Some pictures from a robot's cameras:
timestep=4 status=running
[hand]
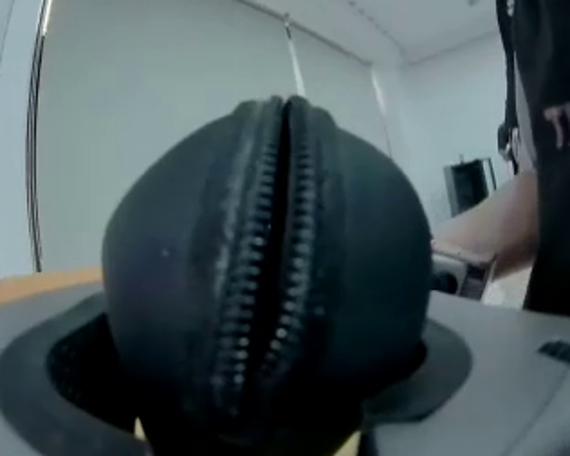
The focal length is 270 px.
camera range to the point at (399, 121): 314.9cm.
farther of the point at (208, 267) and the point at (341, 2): The point at (341, 2).
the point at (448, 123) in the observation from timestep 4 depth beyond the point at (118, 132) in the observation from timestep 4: 242.9cm.
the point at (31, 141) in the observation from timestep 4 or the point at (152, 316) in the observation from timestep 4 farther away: The point at (31, 141) in the observation from timestep 4.
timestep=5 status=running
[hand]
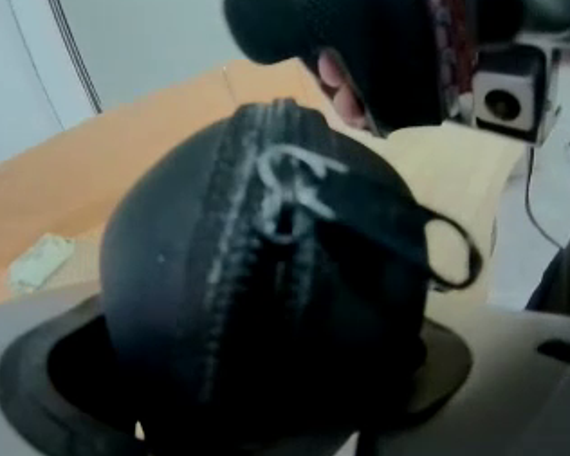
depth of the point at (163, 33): 69.4cm.
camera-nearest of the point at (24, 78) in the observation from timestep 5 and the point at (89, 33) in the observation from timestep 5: The point at (24, 78) in the observation from timestep 5.
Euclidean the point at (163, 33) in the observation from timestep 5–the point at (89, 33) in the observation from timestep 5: 25.5cm.
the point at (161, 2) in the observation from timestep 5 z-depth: 63.6cm.
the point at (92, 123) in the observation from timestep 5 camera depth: 55.6cm.
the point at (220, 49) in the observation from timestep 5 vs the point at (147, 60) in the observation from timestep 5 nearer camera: The point at (147, 60) in the observation from timestep 5.
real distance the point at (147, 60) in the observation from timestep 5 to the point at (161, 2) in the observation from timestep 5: 21.8cm.
